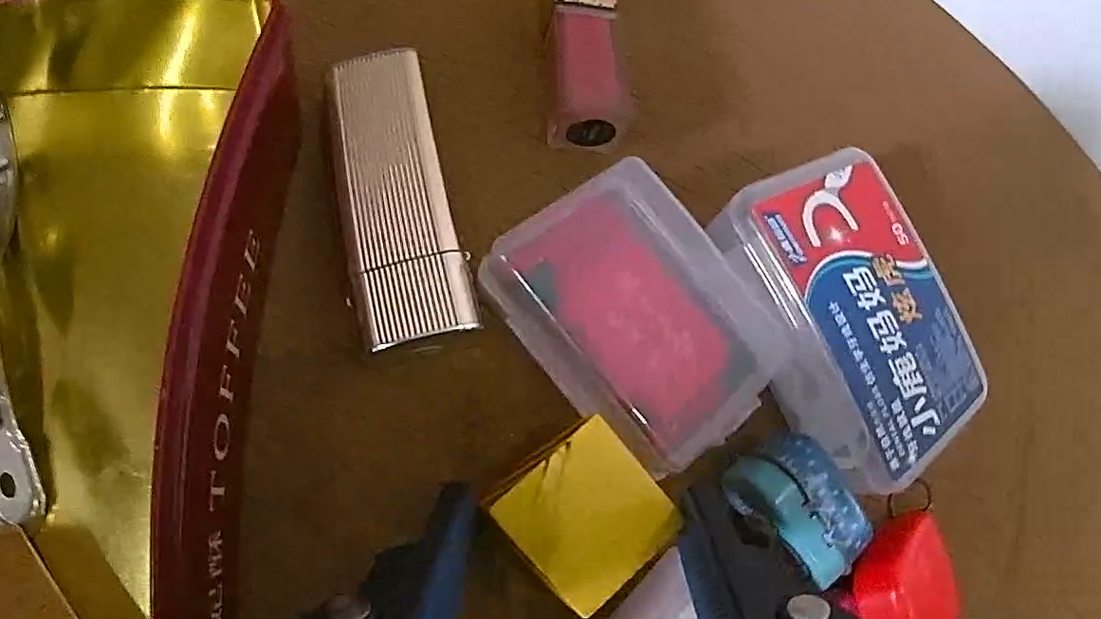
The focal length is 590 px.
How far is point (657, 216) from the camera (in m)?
0.138
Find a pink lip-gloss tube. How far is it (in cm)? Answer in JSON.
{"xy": [585, 66], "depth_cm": 14.9}
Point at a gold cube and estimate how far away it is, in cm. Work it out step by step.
Pixel: (583, 528)
Edges: (529, 566), (643, 469)
Apparent size = sqrt((643 - 529)**2 + (566 - 469)**2) = 150 px
Real size ~ 2.9 cm
Depth = focal length * real size / apparent size = 590 * 2.9 / 150 = 11.4 cm
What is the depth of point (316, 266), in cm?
13.5
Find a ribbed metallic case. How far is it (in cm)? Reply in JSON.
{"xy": [398, 218], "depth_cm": 12.4}
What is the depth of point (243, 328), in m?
0.114
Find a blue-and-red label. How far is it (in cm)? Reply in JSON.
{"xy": [872, 322], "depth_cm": 13.2}
